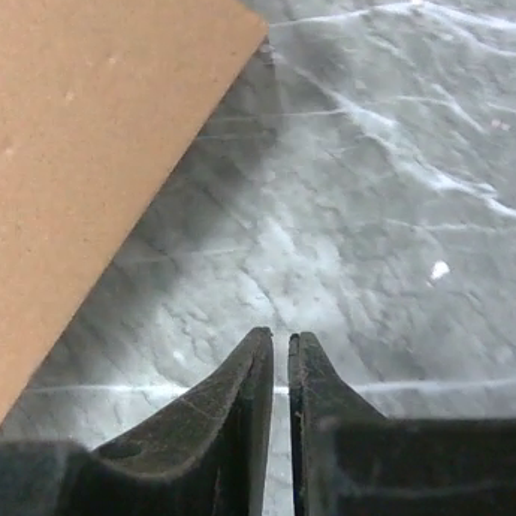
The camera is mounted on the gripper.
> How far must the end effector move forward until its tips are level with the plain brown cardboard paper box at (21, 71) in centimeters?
around 4.2 cm
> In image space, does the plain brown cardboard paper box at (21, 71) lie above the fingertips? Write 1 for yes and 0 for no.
1
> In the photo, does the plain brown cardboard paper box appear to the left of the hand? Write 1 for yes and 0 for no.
1
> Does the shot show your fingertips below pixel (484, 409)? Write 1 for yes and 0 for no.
0
